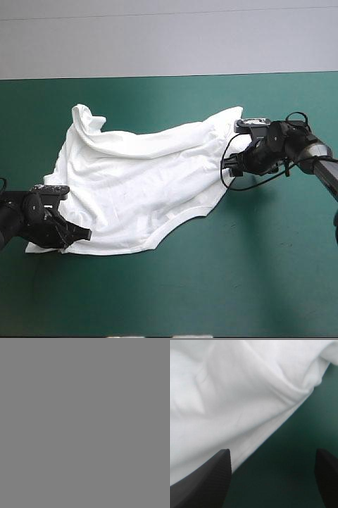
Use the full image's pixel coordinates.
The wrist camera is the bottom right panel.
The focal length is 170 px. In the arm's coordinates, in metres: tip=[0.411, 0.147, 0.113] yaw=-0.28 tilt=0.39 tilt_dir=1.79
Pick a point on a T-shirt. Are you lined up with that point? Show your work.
T-shirt: pixel (228, 392)
Going straight down, the gripper lands at: (277, 452)
Error right in the image ~ -0.036 m
Error up in the image ~ 0.049 m
Image right, in the arm's axes = (cos(yaw), sin(yaw)) = (cos(-0.28), sin(-0.28)) = (0.961, -0.276)
Image up, in the arm's axes = (-sin(yaw), cos(yaw)) = (0.276, 0.961)
Move = error right * image right + error up * image up = -0.036 * (0.961, -0.276) + 0.049 * (0.276, 0.961) = (-0.021, 0.057) m
Goal = tip + move = (0.411, 0.147) + (-0.021, 0.057) = (0.390, 0.204) m
Distance to move = sqrt((-0.021)**2 + 0.057**2) = 0.061 m
Lined up (within 0.02 m)? 0.061 >= 0.02, so no
